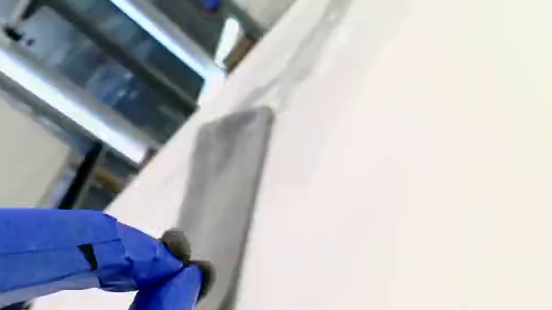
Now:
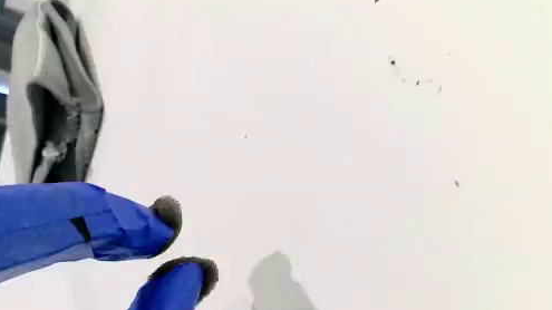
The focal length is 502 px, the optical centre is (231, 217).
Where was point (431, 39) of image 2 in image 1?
out of view
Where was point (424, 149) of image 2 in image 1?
out of view
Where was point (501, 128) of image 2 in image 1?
out of view
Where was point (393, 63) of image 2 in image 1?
out of view
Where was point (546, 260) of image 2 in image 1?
out of view
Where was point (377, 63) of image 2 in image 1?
out of view
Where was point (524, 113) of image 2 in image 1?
out of view
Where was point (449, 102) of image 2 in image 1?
out of view
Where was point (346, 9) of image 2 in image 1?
out of view
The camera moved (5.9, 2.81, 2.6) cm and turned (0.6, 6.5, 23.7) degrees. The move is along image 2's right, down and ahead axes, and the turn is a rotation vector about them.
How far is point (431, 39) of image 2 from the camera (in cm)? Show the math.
Same point in image 1: out of view, so can't triangulate
Depth ≈ 11.7 cm
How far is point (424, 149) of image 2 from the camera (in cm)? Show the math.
Same point in image 1: out of view, so can't triangulate
Depth ≈ 11.5 cm
